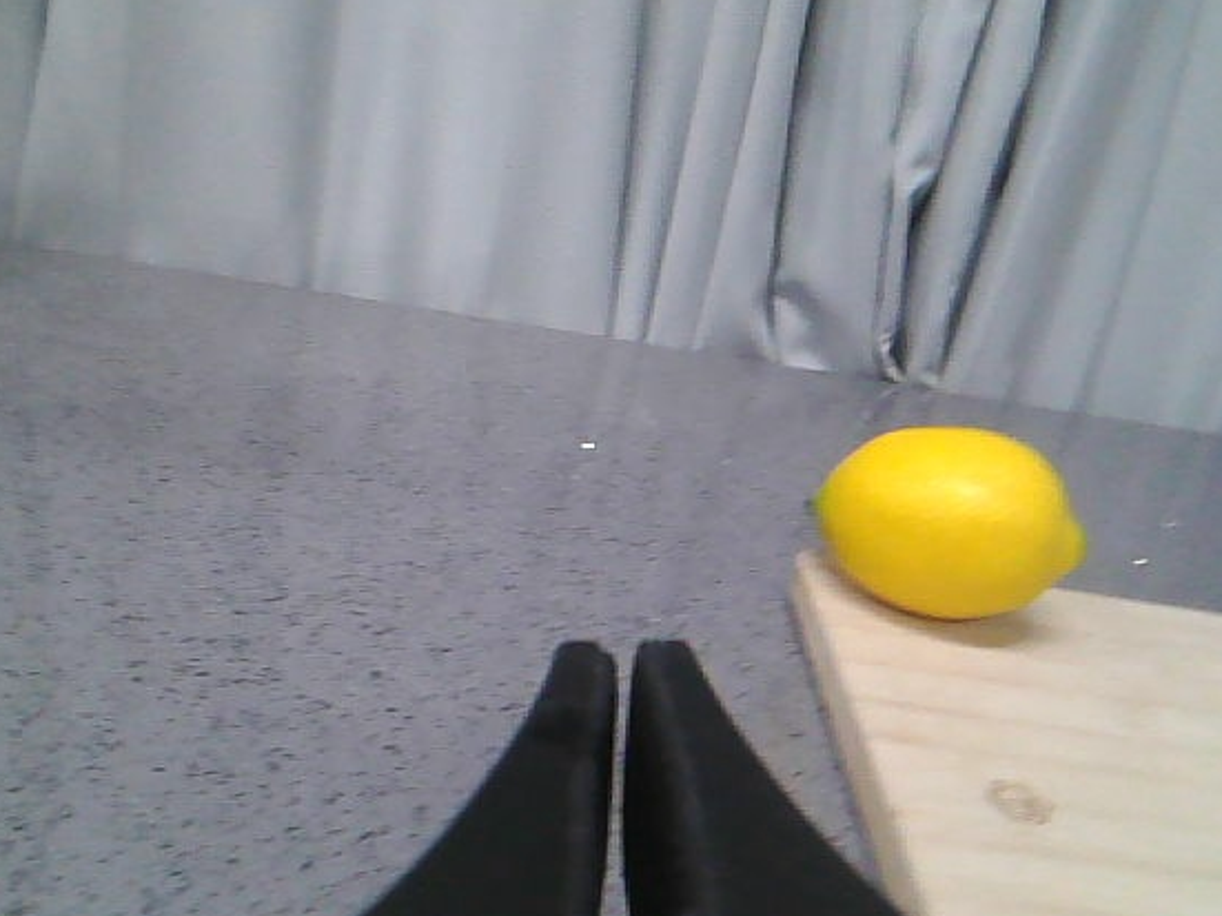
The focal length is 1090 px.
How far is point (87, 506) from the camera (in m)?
0.39
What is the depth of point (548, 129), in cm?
67.6
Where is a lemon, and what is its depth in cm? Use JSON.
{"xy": [948, 520], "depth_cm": 36.0}
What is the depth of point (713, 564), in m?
0.44
